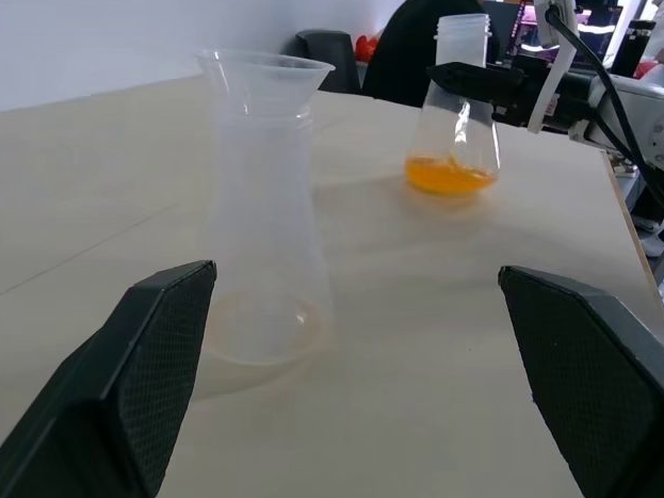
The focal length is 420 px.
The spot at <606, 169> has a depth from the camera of 525 millimetres.
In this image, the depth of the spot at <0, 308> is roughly 229 millimetres.
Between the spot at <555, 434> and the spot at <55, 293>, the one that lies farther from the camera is the spot at <55, 293>.
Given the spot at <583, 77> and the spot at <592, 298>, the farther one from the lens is the spot at <583, 77>.
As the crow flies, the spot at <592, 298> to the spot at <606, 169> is 553 millimetres.
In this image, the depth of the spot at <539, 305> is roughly 85 millimetres.
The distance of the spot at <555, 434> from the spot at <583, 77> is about 307 millimetres.
